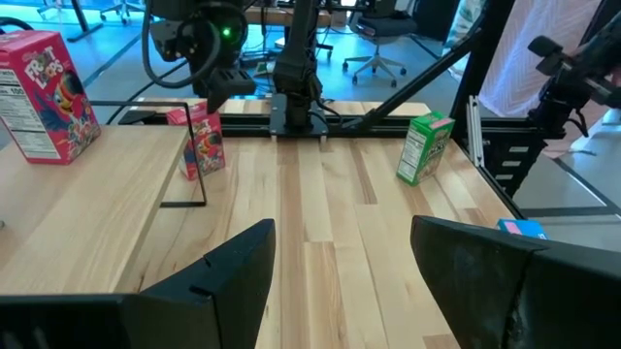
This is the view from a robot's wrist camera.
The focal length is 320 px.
Distance the end effector must still advance to draw level with the blue box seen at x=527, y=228? No need to be exact. Reply in plain English. The remaining forward travel before the fingers are even with the blue box is 21 cm.
how far is the blue box off the gripper centerline, left or right? No need to be exact. Reply in plain English. The lateral shift required before the jaws line up with the blue box is 23 cm right.
